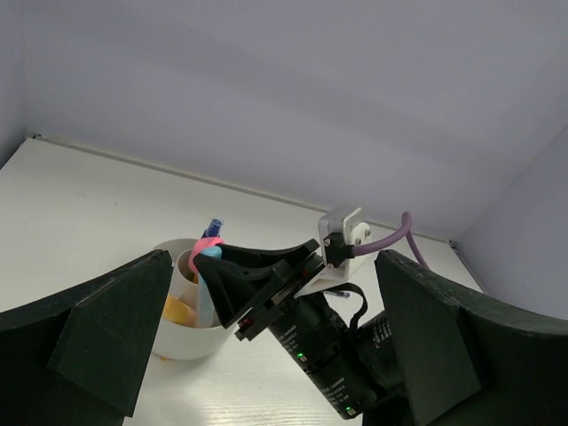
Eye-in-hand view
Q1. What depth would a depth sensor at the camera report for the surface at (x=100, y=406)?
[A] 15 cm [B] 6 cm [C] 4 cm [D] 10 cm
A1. [D] 10 cm

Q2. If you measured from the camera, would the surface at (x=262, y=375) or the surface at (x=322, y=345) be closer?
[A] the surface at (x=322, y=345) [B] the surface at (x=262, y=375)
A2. [A] the surface at (x=322, y=345)

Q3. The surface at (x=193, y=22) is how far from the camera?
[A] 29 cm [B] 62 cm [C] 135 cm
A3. [B] 62 cm

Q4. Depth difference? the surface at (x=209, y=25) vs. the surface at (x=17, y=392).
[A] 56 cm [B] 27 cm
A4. [A] 56 cm

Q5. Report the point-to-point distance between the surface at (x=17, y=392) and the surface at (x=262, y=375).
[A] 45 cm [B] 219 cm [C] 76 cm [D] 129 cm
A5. [A] 45 cm

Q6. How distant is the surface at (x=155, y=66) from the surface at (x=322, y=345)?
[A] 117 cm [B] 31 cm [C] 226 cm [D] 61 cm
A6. [D] 61 cm

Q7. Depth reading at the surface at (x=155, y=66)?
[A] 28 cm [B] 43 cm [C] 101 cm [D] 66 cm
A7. [D] 66 cm

